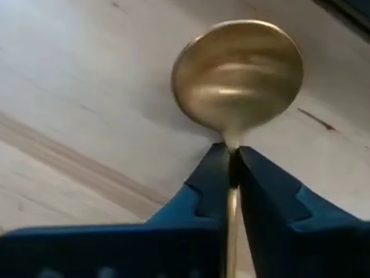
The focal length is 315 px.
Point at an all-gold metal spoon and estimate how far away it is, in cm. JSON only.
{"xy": [237, 74], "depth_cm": 10.3}
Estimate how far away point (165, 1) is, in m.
0.099
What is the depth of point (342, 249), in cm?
4.2
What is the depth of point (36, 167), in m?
0.111
